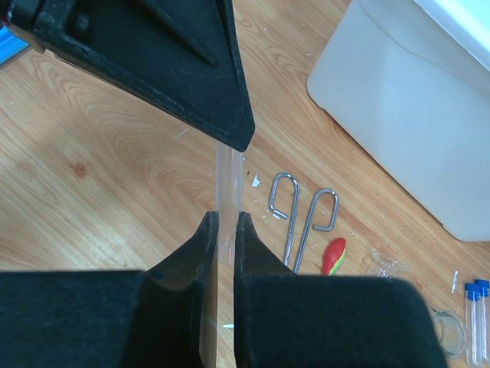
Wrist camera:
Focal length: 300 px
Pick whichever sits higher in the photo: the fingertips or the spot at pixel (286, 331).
In the photo, the fingertips appear higher than the spot at pixel (286, 331).
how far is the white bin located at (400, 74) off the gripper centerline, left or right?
14.2 centimetres right, more or less.
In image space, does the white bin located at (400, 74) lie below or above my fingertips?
In the photo, the white bin located at (400, 74) is above the fingertips.
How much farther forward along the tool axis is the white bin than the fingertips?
15.2 centimetres in the pointing direction.
